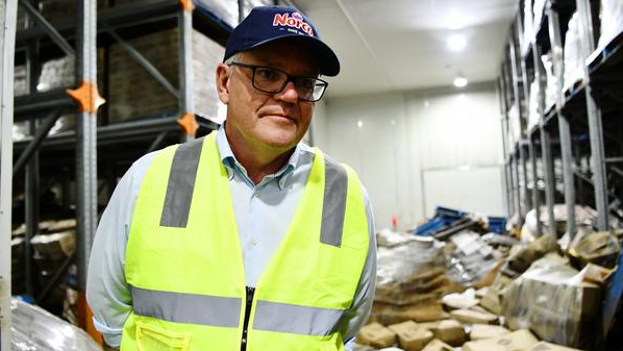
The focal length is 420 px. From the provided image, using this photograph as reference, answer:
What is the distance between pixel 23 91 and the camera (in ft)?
17.4

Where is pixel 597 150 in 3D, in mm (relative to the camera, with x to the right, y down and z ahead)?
(3088, -270, 4603)

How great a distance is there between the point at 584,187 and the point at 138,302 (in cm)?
1109

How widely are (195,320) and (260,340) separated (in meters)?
0.20

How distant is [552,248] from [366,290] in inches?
176

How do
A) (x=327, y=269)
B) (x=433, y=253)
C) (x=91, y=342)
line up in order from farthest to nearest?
(x=433, y=253), (x=91, y=342), (x=327, y=269)

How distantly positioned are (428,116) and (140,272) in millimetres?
15551

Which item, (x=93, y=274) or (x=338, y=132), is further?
(x=338, y=132)

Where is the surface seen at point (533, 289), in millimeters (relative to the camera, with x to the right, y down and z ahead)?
(2051, 1047, 3933)

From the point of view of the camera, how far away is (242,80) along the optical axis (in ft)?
4.85

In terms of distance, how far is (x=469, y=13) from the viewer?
31.9 feet

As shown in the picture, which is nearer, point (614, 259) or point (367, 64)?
point (614, 259)

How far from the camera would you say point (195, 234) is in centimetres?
133

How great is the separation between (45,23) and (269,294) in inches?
146

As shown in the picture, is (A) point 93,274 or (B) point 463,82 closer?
(A) point 93,274

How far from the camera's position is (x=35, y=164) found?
17.1 ft

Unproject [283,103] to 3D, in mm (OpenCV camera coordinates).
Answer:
(-96, -249, 1463)

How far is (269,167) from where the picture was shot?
62.9 inches

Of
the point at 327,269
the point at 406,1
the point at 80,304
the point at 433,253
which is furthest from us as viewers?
the point at 406,1

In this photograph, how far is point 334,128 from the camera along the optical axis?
16.9 metres

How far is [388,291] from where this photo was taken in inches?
194

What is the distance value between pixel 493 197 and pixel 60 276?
14037 mm

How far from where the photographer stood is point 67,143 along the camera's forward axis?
199 inches
